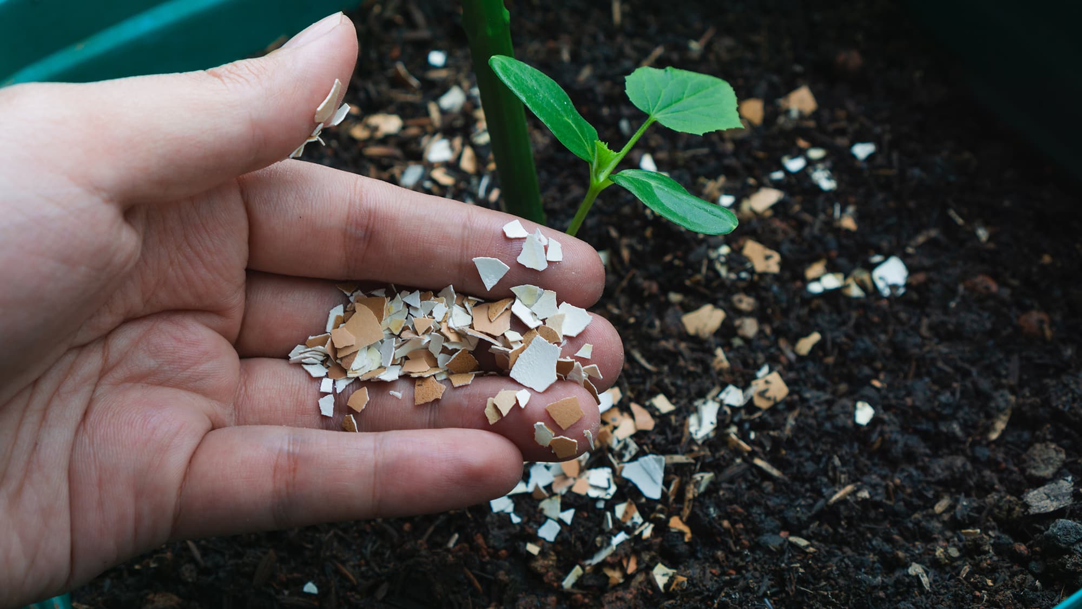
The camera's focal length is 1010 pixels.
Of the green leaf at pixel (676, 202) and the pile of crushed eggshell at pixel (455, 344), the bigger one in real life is the pile of crushed eggshell.
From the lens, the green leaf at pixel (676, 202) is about 214 mm away.
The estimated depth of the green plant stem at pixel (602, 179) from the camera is 221 mm.
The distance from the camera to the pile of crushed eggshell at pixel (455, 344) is 240 mm.
